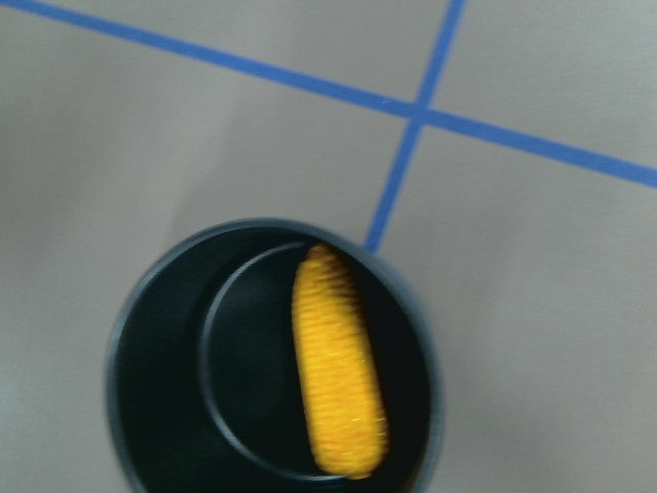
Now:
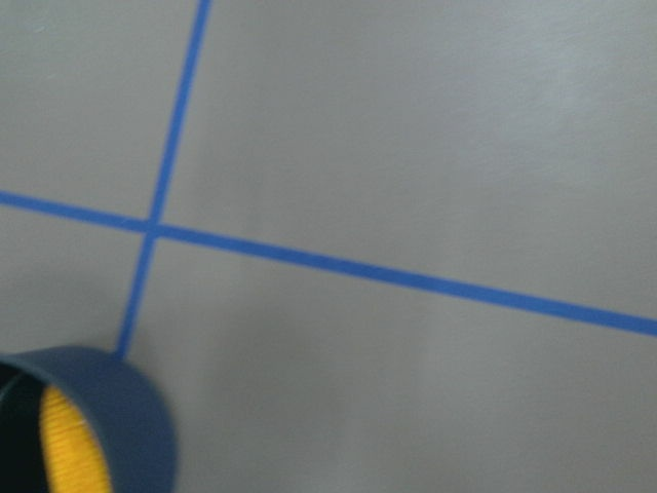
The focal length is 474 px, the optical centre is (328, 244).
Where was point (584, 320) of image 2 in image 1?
out of view
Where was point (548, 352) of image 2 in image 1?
out of view
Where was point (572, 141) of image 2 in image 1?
out of view
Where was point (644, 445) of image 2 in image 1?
out of view
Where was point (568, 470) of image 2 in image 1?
out of view
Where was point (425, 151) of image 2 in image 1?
out of view
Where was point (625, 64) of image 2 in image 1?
out of view
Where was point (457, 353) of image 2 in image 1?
out of view
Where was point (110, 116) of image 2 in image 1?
out of view
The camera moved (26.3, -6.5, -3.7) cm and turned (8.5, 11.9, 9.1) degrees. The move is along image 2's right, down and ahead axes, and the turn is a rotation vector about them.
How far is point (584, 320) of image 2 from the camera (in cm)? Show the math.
Match in image 1: out of view, so can't triangulate
Depth by eye ≈ 32.5 cm
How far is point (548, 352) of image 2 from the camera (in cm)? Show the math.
Match in image 1: out of view, so can't triangulate
Depth by eye ≈ 32.3 cm
